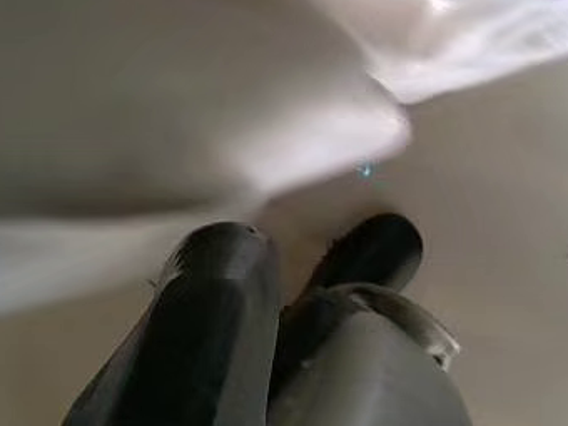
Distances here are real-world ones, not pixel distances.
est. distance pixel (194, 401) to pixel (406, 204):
56 centimeters.
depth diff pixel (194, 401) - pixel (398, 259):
-54 centimeters.
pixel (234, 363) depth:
7 centimeters.
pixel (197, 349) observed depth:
6 centimeters.
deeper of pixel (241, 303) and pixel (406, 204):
Pixel (406, 204).
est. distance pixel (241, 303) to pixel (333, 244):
55 centimeters.
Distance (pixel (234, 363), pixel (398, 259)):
54 centimeters.
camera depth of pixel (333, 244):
62 centimeters.
